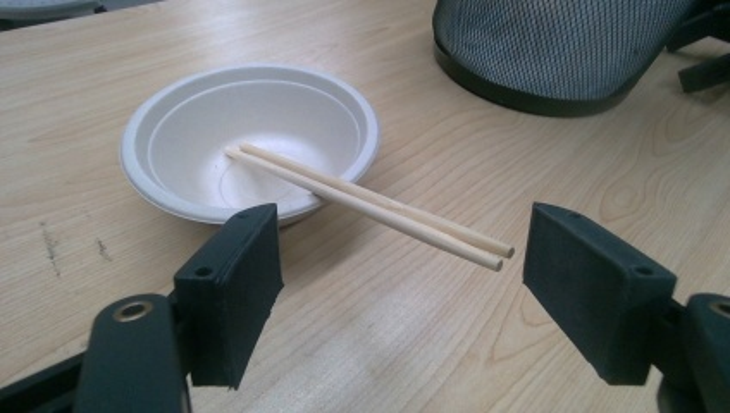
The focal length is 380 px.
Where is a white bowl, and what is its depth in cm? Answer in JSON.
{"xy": [283, 107], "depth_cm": 24.6}
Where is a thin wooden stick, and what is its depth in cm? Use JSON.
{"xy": [381, 214], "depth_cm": 15.8}
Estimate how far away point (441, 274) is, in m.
0.199
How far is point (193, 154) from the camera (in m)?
0.227
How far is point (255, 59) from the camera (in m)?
0.332
